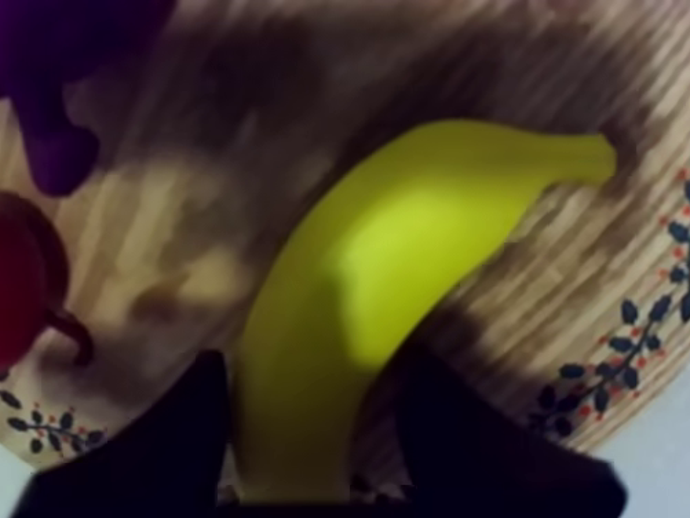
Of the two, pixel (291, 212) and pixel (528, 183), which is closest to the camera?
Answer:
pixel (528, 183)
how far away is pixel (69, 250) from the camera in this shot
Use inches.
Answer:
roughly 5.8 inches
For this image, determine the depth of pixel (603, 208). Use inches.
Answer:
roughly 5.4 inches
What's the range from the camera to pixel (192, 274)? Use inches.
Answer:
roughly 5.9 inches
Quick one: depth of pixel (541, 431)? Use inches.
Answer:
roughly 6.1 inches
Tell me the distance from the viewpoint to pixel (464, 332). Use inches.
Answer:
roughly 6.0 inches
